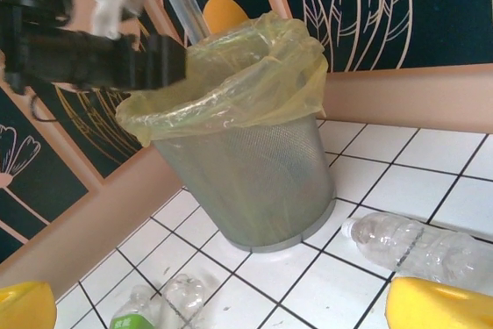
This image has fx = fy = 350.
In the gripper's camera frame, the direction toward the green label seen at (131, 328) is down.
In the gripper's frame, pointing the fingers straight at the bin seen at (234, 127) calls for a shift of 2.3 centimetres to the right and 6.1 centimetres down.
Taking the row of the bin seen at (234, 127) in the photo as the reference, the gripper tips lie below it.
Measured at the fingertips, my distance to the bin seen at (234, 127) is 31.7 centimetres.
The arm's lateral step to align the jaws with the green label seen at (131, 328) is 11.6 centimetres to the left.
